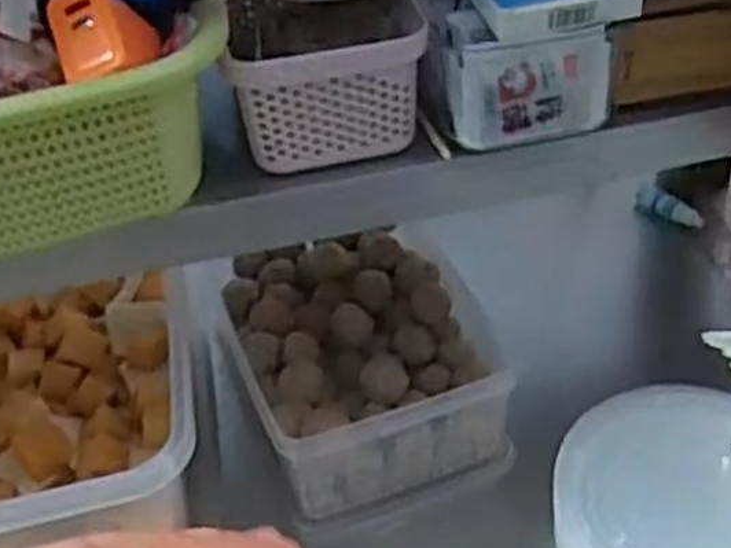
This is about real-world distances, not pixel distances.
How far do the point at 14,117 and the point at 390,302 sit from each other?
38.5 cm

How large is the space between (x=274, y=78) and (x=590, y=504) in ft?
1.12

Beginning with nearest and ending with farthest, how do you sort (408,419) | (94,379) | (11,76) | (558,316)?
(11,76) → (408,419) → (94,379) → (558,316)

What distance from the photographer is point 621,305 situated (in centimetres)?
103.3

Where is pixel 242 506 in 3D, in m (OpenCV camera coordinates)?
(-0.086, 0.164, 0.742)

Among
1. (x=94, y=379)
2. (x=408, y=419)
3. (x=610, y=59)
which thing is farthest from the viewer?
(x=94, y=379)

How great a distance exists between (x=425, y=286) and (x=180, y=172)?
0.31 metres

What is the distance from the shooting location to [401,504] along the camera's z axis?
712mm

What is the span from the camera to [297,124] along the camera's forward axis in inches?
21.19

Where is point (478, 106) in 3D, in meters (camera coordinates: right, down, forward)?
(0.060, -0.089, 0.536)

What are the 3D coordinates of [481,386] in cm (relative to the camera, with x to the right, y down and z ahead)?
(8.1, 7.9, 71.2)

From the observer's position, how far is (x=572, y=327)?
105.3 cm

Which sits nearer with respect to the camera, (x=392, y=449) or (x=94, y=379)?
(x=392, y=449)

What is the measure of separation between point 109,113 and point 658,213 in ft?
2.14

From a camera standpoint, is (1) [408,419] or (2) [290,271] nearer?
(1) [408,419]

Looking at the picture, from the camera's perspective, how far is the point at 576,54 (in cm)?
53.1

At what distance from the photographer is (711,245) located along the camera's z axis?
98.7cm

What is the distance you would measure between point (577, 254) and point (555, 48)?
0.53m

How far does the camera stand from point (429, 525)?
2.281 feet

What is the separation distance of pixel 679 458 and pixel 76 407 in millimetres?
426

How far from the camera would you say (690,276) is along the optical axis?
100.0cm

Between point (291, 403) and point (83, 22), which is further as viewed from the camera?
point (291, 403)

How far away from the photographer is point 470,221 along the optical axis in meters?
1.04
